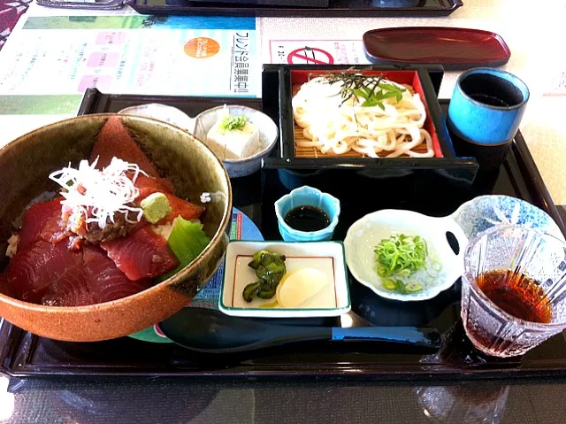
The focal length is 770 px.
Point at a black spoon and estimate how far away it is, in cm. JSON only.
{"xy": [271, 335], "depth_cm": 56.4}
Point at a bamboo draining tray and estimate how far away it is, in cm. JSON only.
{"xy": [317, 153], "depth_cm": 68.0}
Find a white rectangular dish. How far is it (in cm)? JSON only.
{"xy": [293, 262], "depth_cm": 61.0}
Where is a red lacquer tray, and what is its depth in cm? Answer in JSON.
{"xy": [436, 46], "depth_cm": 86.2}
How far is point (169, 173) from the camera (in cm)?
63.0
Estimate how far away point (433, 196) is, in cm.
65.9
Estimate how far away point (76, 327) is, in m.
0.515
